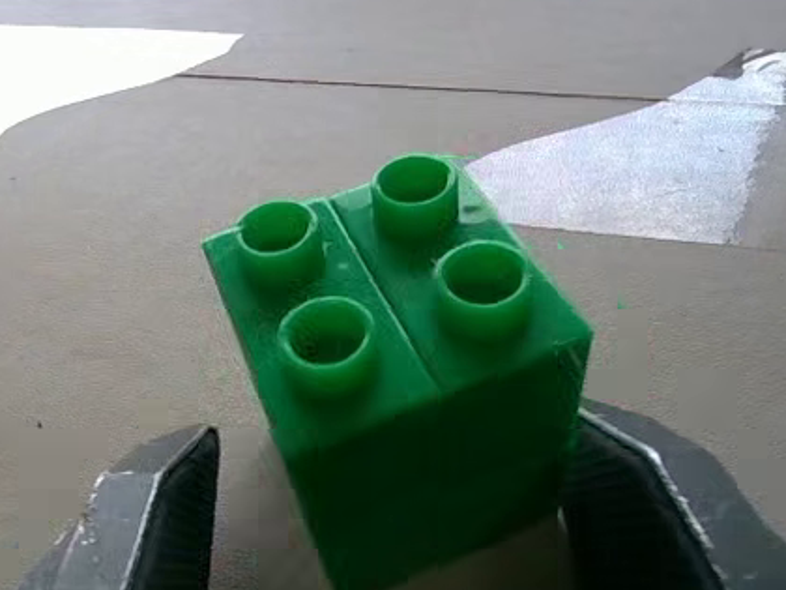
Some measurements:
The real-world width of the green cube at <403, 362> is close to 1.4 in.
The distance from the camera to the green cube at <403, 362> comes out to 3.1 in.
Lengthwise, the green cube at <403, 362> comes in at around 2.0 in.
